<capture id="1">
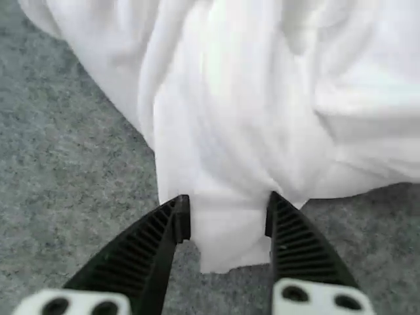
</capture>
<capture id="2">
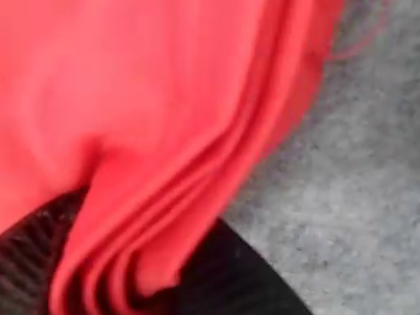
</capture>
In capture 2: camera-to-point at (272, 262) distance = 5 inches.
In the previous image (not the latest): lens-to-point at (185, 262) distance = 6 inches.
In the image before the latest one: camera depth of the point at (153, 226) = 4 inches.
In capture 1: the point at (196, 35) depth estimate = 5 inches.
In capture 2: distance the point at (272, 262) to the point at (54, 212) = 2 inches.
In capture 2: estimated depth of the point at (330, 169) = 5 inches.
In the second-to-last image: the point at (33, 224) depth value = 6 inches.
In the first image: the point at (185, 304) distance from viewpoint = 6 inches.
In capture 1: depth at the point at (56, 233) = 6 inches.
